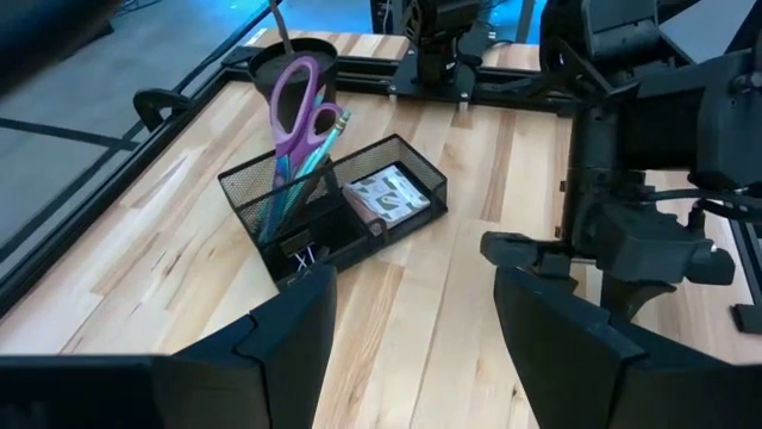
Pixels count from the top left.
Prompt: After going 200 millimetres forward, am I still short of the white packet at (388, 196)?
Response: yes

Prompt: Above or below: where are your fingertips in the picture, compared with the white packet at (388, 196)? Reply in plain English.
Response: The fingertips appear below the white packet at (388, 196) in the picture.

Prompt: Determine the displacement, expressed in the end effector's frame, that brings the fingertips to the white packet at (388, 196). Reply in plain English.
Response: In the end effector's frame, the offset from the fingertips to the white packet at (388, 196) is 5 millimetres left, 74 millimetres down and 335 millimetres forward.

